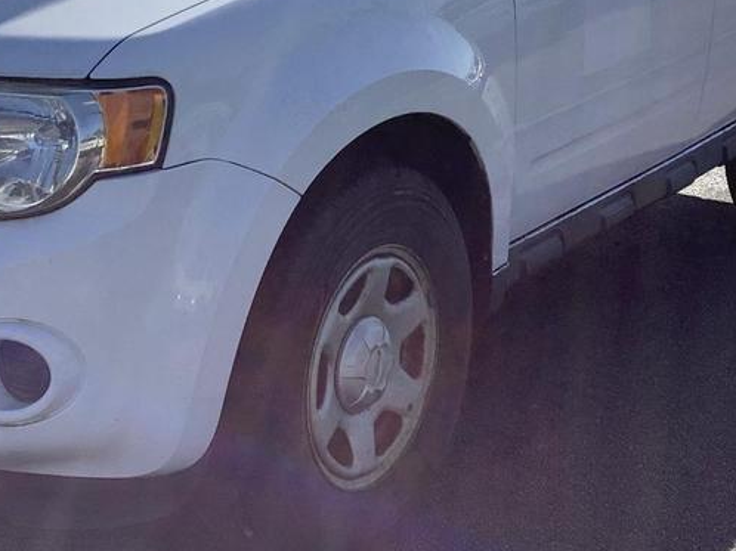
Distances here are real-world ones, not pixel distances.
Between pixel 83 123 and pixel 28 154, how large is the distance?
0.11 m

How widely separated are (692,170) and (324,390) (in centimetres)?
183

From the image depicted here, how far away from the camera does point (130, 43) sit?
2.67 m

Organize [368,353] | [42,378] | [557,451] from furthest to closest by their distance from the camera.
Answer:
[557,451] > [368,353] > [42,378]

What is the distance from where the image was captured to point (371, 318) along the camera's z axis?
10.5 ft

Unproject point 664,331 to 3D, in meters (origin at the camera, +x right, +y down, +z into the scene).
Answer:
(0.84, 0.16, 4.78)

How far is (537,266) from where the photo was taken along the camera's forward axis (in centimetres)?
385

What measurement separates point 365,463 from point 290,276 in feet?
1.86

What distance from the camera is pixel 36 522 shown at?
9.12 ft

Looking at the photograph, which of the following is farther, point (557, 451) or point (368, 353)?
point (557, 451)

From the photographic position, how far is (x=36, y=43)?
266cm

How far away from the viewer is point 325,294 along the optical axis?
2949 millimetres

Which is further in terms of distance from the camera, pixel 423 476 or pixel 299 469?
pixel 423 476

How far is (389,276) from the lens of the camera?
127 inches

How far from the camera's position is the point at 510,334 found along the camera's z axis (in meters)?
4.70

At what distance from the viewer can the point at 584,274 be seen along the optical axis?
5293mm

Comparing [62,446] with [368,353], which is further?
[368,353]

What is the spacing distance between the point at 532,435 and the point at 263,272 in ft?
4.56

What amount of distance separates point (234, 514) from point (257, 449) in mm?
153

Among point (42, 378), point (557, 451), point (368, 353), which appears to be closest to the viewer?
point (42, 378)

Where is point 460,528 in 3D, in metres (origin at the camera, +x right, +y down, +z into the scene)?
(0.19, 0.53, 3.56)

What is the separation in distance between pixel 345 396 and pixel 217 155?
66 cm

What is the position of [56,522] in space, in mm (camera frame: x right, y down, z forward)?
(-526, 416, 2776)
